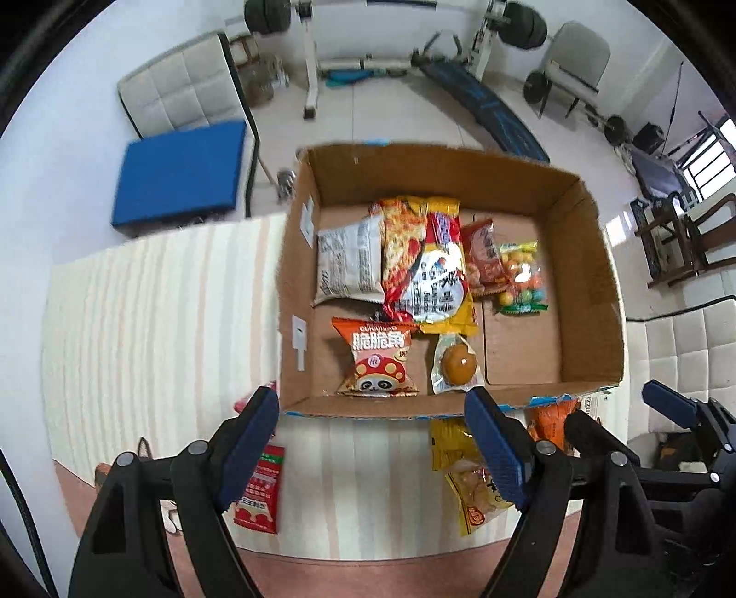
**Depth order question: does the spot at pixel x=209, y=338 come after the red packet at x=258, y=488 going away from the camera?
[A] Yes [B] No**
A

**What is the depth value of the open cardboard box at x=594, y=285?
[A] 13.2 centimetres [B] 50.2 centimetres [C] 97.9 centimetres [D] 25.8 centimetres**
D

**Estimate the distance from the camera to the spot at pixel x=236, y=462.
[A] 15.2 centimetres [B] 32.6 centimetres [C] 69.9 centimetres [D] 7.1 centimetres**
D

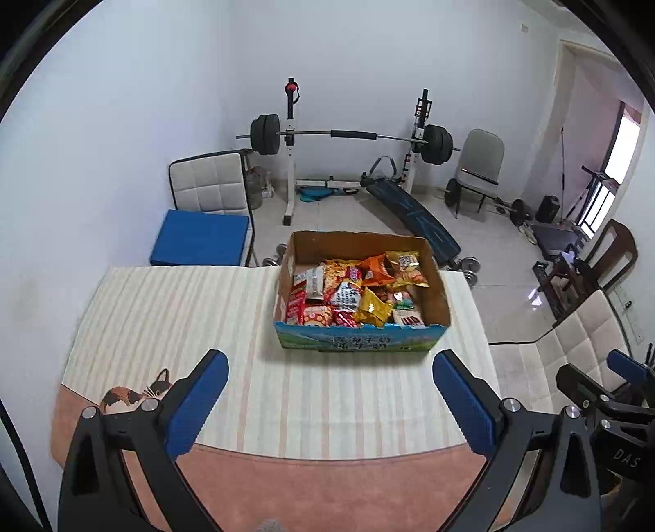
**Depth order question: does the desk at x=172, y=312 come after the spot at pixel x=333, y=480 going away from the camera?
[A] Yes [B] No**
A

**What is the depth value of the snack box at x=360, y=312?
[A] 54.7 centimetres [B] 83.1 centimetres [C] 191.5 centimetres [D] 126.1 centimetres**
A

**Estimate the distance from the camera to the spot at pixel x=251, y=228.
[A] 66.7 centimetres [B] 236.3 centimetres [C] 125.6 centimetres [D] 35.4 centimetres**
C

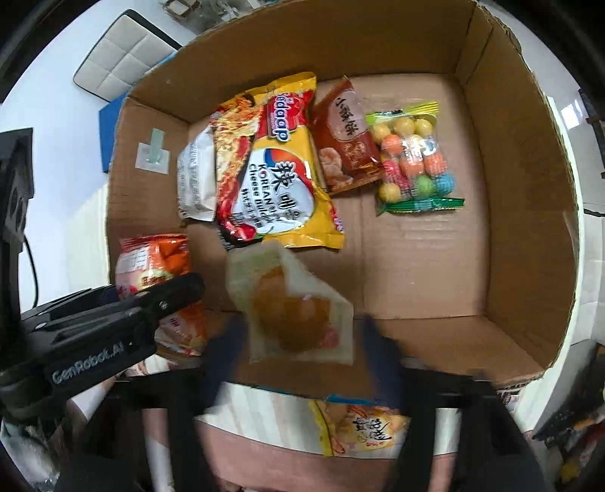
**Depth order question: does the red-brown packet at x=344, y=140 come after the white packet at x=197, y=178 going away from the camera?
[A] No [B] Yes**
A

**What is the depth value of the yellow snack pack at x=363, y=428?
[A] 18.2 centimetres [B] 33.9 centimetres [C] 63.1 centimetres [D] 117.4 centimetres**
A

**Estimate the distance from the camera to the yellow Korean cheese noodle pack at x=280, y=178.
[A] 29.2 centimetres [B] 17.8 centimetres**
B

